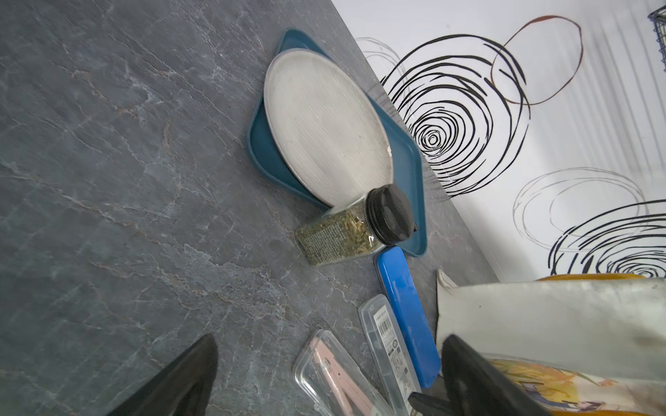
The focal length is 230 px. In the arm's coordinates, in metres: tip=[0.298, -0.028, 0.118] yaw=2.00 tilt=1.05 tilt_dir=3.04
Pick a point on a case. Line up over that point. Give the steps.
Case: at (335, 374)
Where the gripper would land: (231, 327)
Gap right in the picture ≈ 0.095 m
Gap up in the picture ≈ -0.040 m
Picture right, in the arm's axes = (cos(yaw), sin(yaw)) = (cos(2.00), sin(2.00)) = (-0.416, 0.909)
Picture up, in the arm's axes = (-sin(yaw), cos(yaw)) = (-0.909, -0.416)
Move = gap right * picture right + gap up * picture up = 0.095 * (-0.416, 0.909) + (-0.040) * (-0.909, -0.416) = (-0.003, 0.103) m
Goal = tip + move = (0.298, -0.028) + (-0.003, 0.103) = (0.295, 0.075) m
Length of the move = sqrt((-0.003)^2 + 0.103^2) = 0.103 m
Lined up before the move (within 0.02 m)? 0.103 >= 0.02, so no
